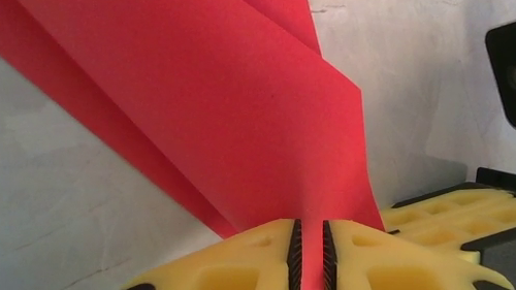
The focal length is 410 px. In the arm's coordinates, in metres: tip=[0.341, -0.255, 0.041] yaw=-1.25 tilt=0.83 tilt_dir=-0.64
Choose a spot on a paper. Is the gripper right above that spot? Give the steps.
Paper: at (237, 100)
Going straight down, the gripper lands at: (256, 215)
Error right in the image ≈ -0.014 m
Error up in the image ≈ 0.032 m
Image right, in the arm's axes = (cos(yaw), sin(yaw)) = (cos(-1.25), sin(-1.25)) = (0.315, -0.949)
Image up, in the arm's axes = (-sin(yaw), cos(yaw)) = (0.949, 0.315)
Move = error right × image right + error up × image up = -0.014 × (0.315, -0.949) + 0.032 × (0.949, 0.315) = (0.026, 0.023) m
New position = tip + move = (0.341, -0.255) + (0.026, 0.023) = (0.367, -0.232) m
Distance to move = √(0.026² + 0.023²) = 0.035 m
Lined up (within 0.02 m)? 0.035 ≥ 0.02, so no
